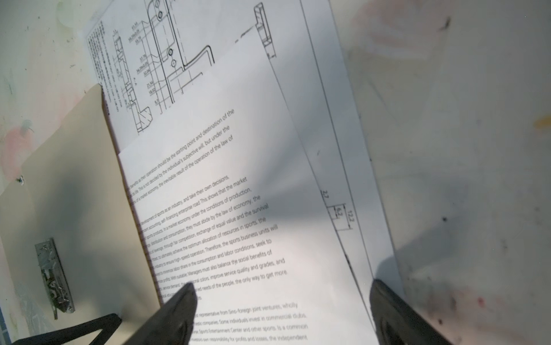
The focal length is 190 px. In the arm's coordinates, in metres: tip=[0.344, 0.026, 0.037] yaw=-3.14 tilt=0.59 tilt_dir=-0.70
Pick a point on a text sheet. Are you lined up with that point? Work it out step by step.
Text sheet: pixel (238, 209)
Going straight down, the gripper lands at: (295, 266)
Error right in the image ≈ -0.040 m
Error up in the image ≈ 0.028 m
Image right, in the arm's axes = (cos(yaw), sin(yaw)) = (cos(-3.14), sin(-3.14)) = (-1.000, -0.002)
Image up, in the arm's axes = (-sin(yaw), cos(yaw)) = (0.002, -1.000)
Move = error right · image right + error up · image up = -0.040 · (-1.000, -0.002) + 0.028 · (0.002, -1.000) = (0.040, -0.028) m
Target = tip + move = (0.344, 0.026) + (0.040, -0.028) = (0.384, -0.002) m
Distance to move = √(0.040² + (-0.028)²) = 0.049 m
Lined up (within 0.02 m)? 0.049 ≥ 0.02, so no
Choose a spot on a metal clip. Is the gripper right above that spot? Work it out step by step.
Metal clip: pixel (54, 277)
Going straight down, the gripper lands at: (295, 266)
Error right in the image ≈ -0.373 m
Error up in the image ≈ -0.100 m
Image right, in the arm's axes = (cos(yaw), sin(yaw)) = (cos(-3.14), sin(-3.14)) = (-1.000, -0.002)
Image up, in the arm's axes = (-sin(yaw), cos(yaw)) = (0.002, -1.000)
Move = error right · image right + error up · image up = -0.373 · (-1.000, -0.002) + (-0.100) · (0.002, -1.000) = (0.373, 0.101) m
Target = tip + move = (0.344, 0.026) + (0.373, 0.101) = (0.717, 0.127) m
Distance to move = √(0.373² + 0.101²) = 0.386 m
Lined up (within 0.02 m)? 0.386 ≥ 0.02, so no
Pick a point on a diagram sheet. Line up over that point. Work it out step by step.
Diagram sheet: pixel (178, 44)
Going straight down, the gripper lands at: (295, 266)
Error right in the image ≈ -0.084 m
Error up in the image ≈ 0.133 m
Image right, in the arm's axes = (cos(yaw), sin(yaw)) = (cos(-3.14), sin(-3.14)) = (-1.000, -0.002)
Image up, in the arm's axes = (-sin(yaw), cos(yaw)) = (0.002, -1.000)
Move = error right · image right + error up · image up = -0.084 · (-1.000, -0.002) + 0.133 · (0.002, -1.000) = (0.084, -0.133) m
Target = tip + move = (0.344, 0.026) + (0.084, -0.133) = (0.428, -0.107) m
Distance to move = √(0.084² + (-0.133)²) = 0.157 m
Already lined up (within 0.02 m)? 0.157 ≥ 0.02, so no
